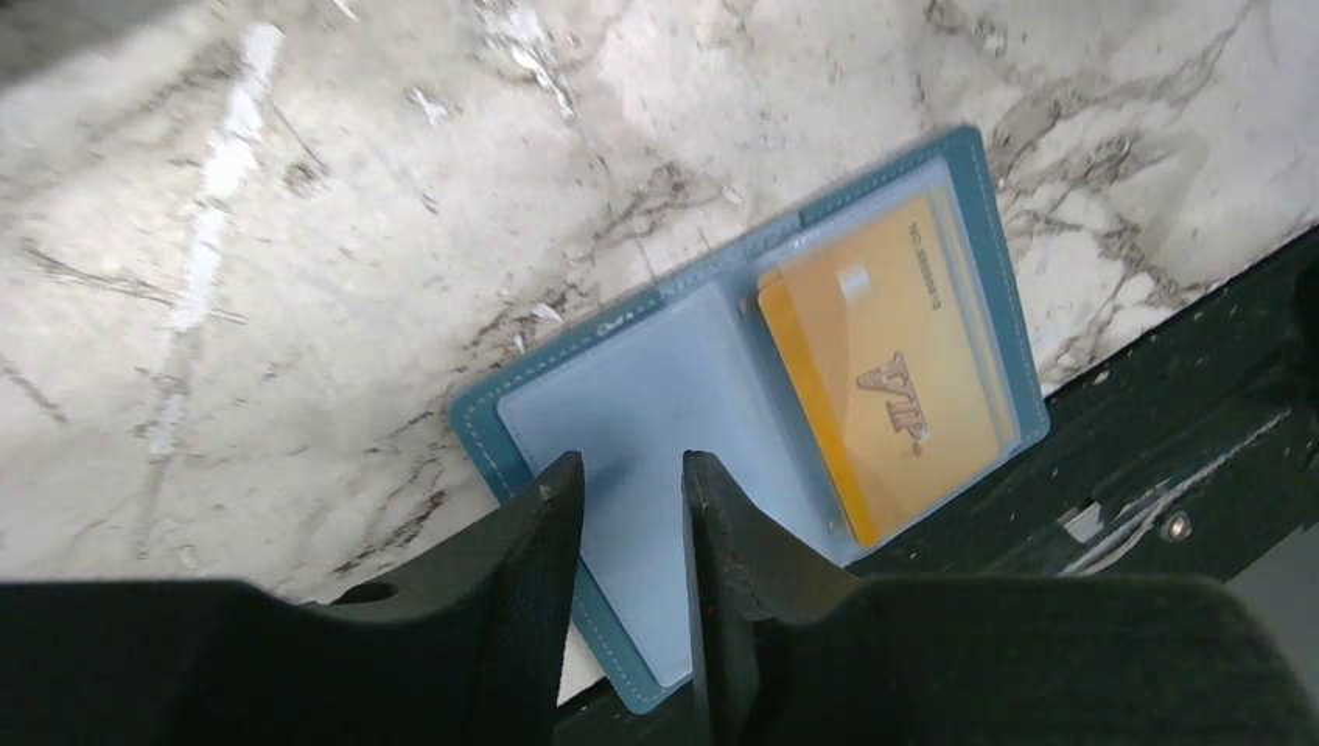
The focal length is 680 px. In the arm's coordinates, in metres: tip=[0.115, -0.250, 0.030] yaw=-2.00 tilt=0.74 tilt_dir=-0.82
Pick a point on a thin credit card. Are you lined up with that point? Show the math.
Thin credit card: pixel (876, 327)
Spot straight below the gripper: (612, 443)
Offset right in the picture ≈ 0.073 m
Offset up in the picture ≈ 0.027 m
Picture right, in the arm's axes = (cos(yaw), sin(yaw)) = (cos(-2.00), sin(-2.00)) = (-0.416, -0.909)
Picture up, in the arm's axes = (-sin(yaw), cos(yaw)) = (0.909, -0.416)
Move = offset right × picture right + offset up × picture up = 0.073 × (-0.416, -0.909) + 0.027 × (0.909, -0.416) = (-0.006, -0.078) m
Target = tip + move = (0.115, -0.250) + (-0.006, -0.078) = (0.109, -0.328) m
Distance to move = √((-0.006)² + (-0.078)²) = 0.078 m
Lined up (within 0.02 m)? 0.078 ≥ 0.02, so no
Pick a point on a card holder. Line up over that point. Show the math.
Card holder: pixel (822, 356)
Spot straight below the gripper: (612, 443)
Offset right in the picture ≈ 0.056 m
Offset up in the picture ≈ 0.019 m
Picture right, in the arm's axes = (cos(yaw), sin(yaw)) = (cos(-2.00), sin(-2.00)) = (-0.416, -0.909)
Picture up, in the arm's axes = (-sin(yaw), cos(yaw)) = (0.909, -0.416)
Move = offset right × picture right + offset up × picture up = 0.056 × (-0.416, -0.909) + 0.019 × (0.909, -0.416) = (-0.006, -0.059) m
Target = tip + move = (0.115, -0.250) + (-0.006, -0.059) = (0.109, -0.309) m
Distance to move = √((-0.006)² + (-0.059)²) = 0.059 m
Lined up before moving (within 0.02 m)? 0.059 ≥ 0.02, so no
